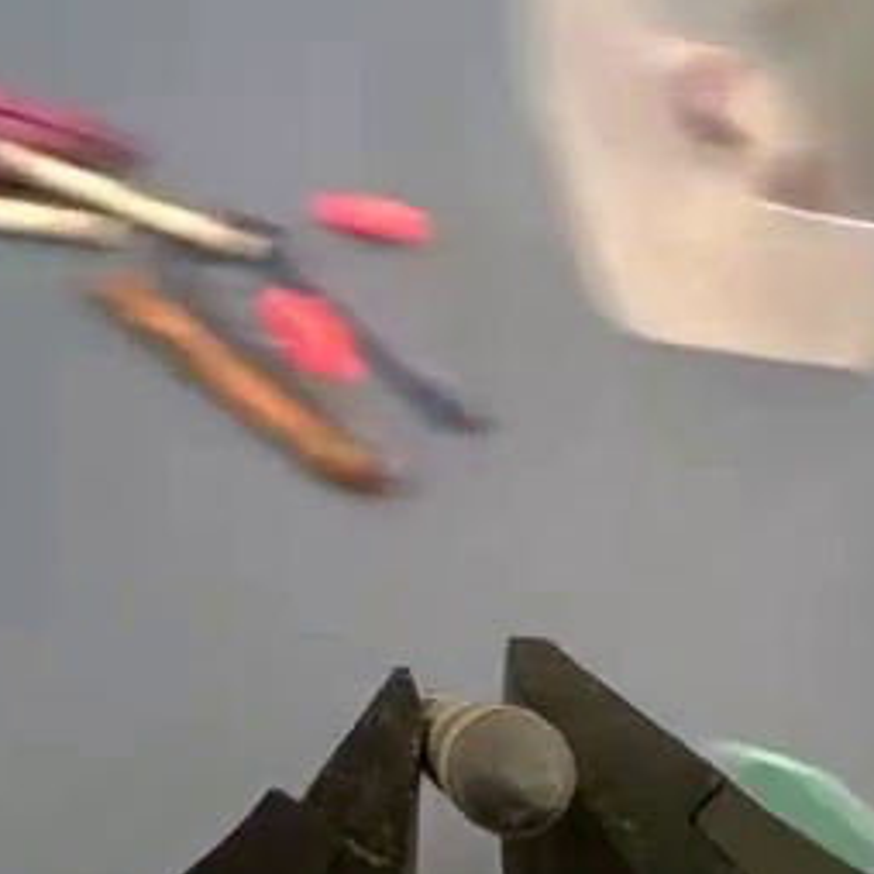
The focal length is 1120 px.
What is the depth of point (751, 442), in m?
0.347
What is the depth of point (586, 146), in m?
0.376
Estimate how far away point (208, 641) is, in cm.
25.9
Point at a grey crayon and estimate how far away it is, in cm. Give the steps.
Position in the image: (500, 762)
Opposite edges: (502, 703), (502, 837)
Size in pixels = 837 - 703 = 134 px
Physical size ≈ 1.0 cm
Distance from the camera = focal length × physical size / size in pixels = 1120 × 1.0 / 134 = 8.4 cm
